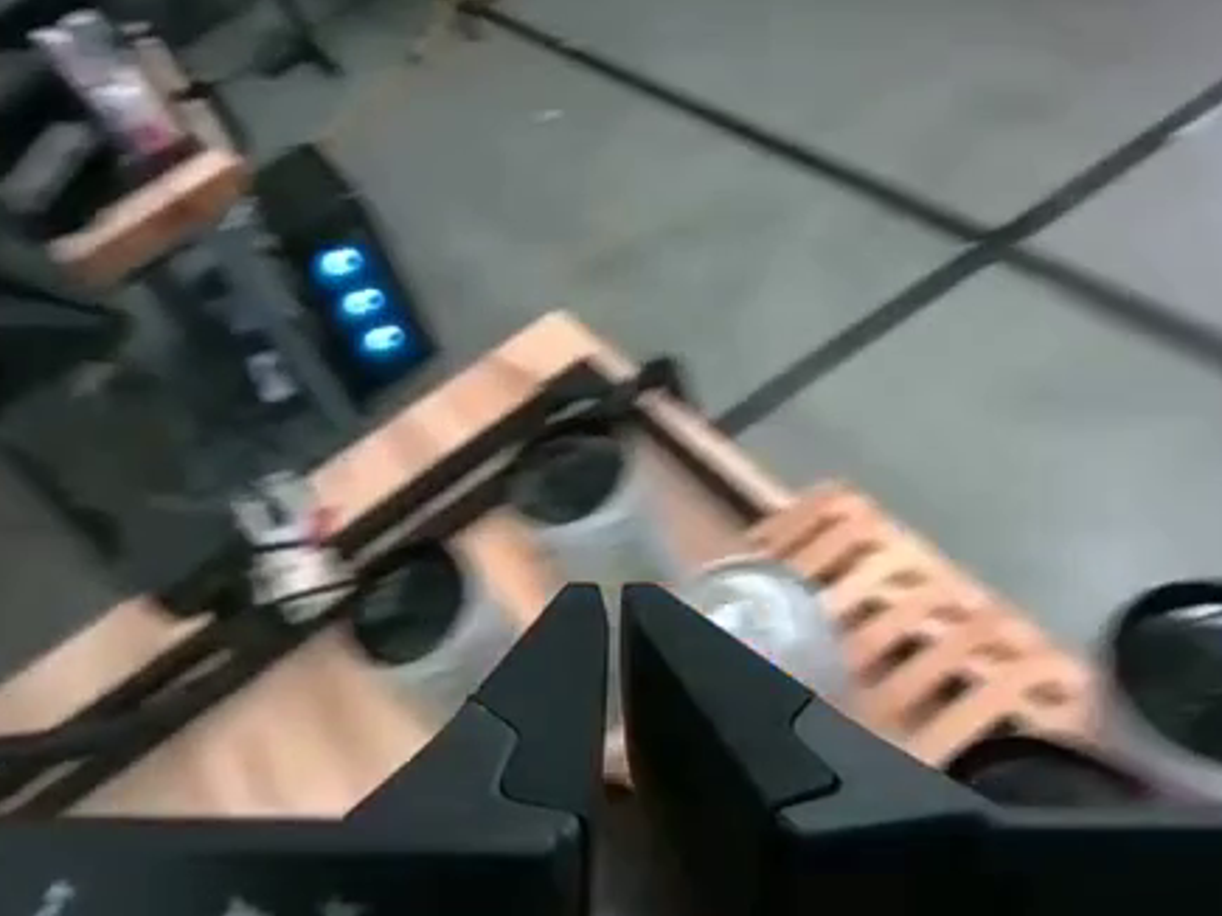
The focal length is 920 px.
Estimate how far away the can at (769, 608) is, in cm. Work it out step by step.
Real size ≈ 5.6 cm
Edges: (711, 568), (845, 661)
Size in the image = √((845 − 711)² + (661 − 568)²) = 163 px
Depth = focal length × real size ÷ size in the image = 920 × 5.6 ÷ 163 = 31.6 cm
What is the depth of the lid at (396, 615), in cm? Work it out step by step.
Real size ≈ 4.5 cm
Edges: (360, 645), (456, 567)
Size in the image = √((456 − 360)² + (645 − 567)²) = 124 px
Depth = focal length × real size ÷ size in the image = 920 × 4.5 ÷ 124 = 33.4 cm
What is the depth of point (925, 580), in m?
0.443
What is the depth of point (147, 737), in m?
0.753
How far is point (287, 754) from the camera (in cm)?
71.4
